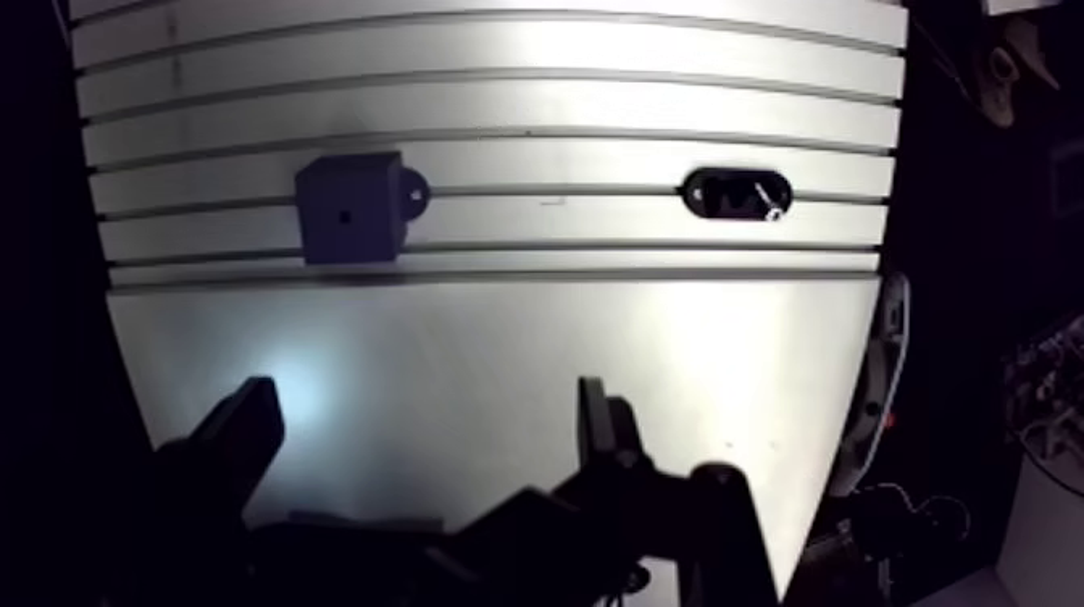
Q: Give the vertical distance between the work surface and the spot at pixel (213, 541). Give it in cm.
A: about 44.4 cm
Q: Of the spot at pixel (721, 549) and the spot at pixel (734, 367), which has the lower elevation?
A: the spot at pixel (734, 367)
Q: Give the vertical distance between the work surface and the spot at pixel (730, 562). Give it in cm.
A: about 44.8 cm
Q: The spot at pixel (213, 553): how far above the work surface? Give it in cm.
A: about 44.8 cm
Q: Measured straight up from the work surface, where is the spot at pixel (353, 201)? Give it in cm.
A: about 6.6 cm
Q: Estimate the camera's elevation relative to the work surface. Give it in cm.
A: about 51.9 cm
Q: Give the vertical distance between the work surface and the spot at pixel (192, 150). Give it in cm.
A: about 0.0 cm
